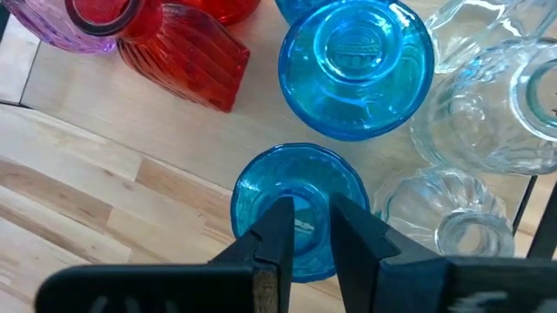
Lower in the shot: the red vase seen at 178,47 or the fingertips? The fingertips
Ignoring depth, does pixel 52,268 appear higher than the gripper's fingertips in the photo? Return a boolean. False
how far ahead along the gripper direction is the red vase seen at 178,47 6.4 cm
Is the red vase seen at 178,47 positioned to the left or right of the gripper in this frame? Left
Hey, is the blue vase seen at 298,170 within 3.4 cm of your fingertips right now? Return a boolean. True
